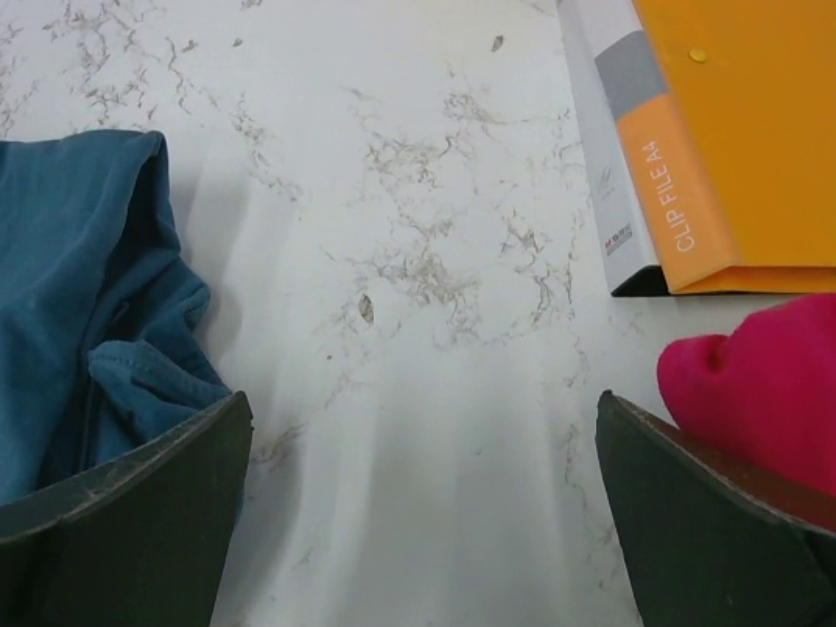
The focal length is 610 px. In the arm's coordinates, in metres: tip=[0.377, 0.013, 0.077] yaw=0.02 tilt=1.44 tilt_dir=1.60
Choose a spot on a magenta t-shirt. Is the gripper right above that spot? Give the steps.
Magenta t-shirt: pixel (824, 397)
Spot straight below the gripper: (433, 493)
Gap right in the picture: about 0.078 m
Gap up in the picture: about -0.013 m (measured parallel to the ground, though from here the point appears above the landing spot)
Picture right, in the arm's axes = (cos(yaw), sin(yaw)) = (cos(0.02), sin(0.02)) = (1.000, 0.020)
Picture up, in the arm's axes = (-sin(yaw), cos(yaw)) = (-0.020, 1.000)
Move = gap right * picture right + gap up * picture up = 0.078 * (1.000, 0.020) + (-0.013) * (-0.020, 1.000) = (0.078, -0.011) m
Goal = tip + move = (0.377, 0.013) + (0.078, -0.011) = (0.455, 0.002) m
Distance to move = sqrt(0.078^2 + (-0.011)^2) = 0.079 m
Lined up (within 0.02 m)? 0.079 >= 0.02, so no
